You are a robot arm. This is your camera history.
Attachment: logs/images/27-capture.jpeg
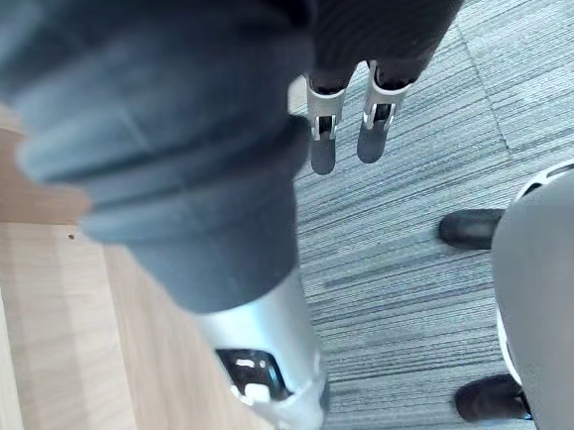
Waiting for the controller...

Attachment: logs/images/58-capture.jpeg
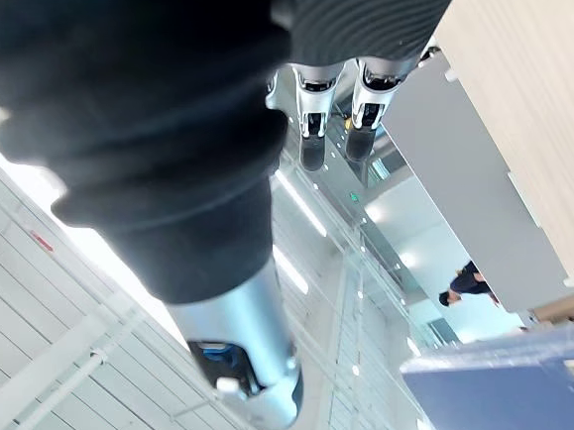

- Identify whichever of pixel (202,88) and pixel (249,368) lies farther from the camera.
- pixel (249,368)
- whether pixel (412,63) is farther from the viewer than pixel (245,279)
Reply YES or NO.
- YES
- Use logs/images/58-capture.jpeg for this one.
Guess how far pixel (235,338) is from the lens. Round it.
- 0.07 metres
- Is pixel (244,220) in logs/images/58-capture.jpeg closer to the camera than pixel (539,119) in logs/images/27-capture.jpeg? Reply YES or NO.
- YES
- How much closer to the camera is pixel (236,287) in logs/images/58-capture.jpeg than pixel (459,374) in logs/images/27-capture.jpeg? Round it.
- 0.45 metres
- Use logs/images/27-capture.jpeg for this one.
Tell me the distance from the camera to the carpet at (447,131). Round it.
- 0.55 metres
